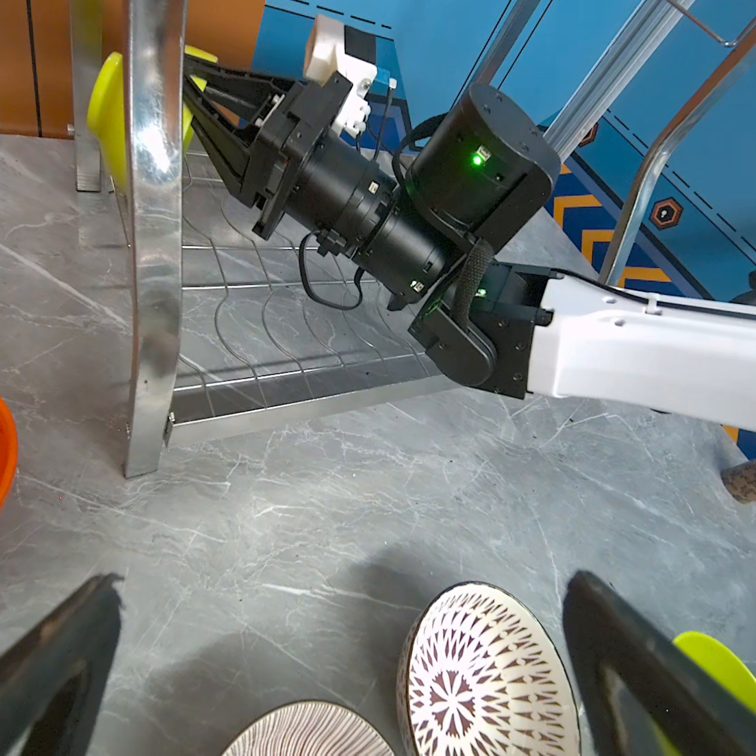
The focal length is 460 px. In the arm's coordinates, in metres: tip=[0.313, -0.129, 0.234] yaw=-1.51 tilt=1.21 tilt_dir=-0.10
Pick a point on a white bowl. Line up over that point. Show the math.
White bowl: pixel (485, 694)
Going straight down, the gripper lands at: (188, 700)
Offset right in the image ≈ 0.183 m
Offset up in the image ≈ 0.006 m
Image right, in the arm's axes = (cos(yaw), sin(yaw)) = (cos(-1.51), sin(-1.51)) = (0.061, -0.998)
Image up, in the arm's axes = (-sin(yaw), cos(yaw)) = (0.998, 0.061)
Move = offset right * image right + offset up * image up = 0.183 * (0.061, -0.998) + 0.006 * (0.998, 0.061) = (0.017, -0.182) m
Target = tip + move = (0.313, -0.129) + (0.017, -0.182) = (0.330, -0.311) m
Length of the move = sqrt(0.017^2 + (-0.182)^2) = 0.183 m
Lined up before moving (within 0.02 m)? 0.183 >= 0.02, so no
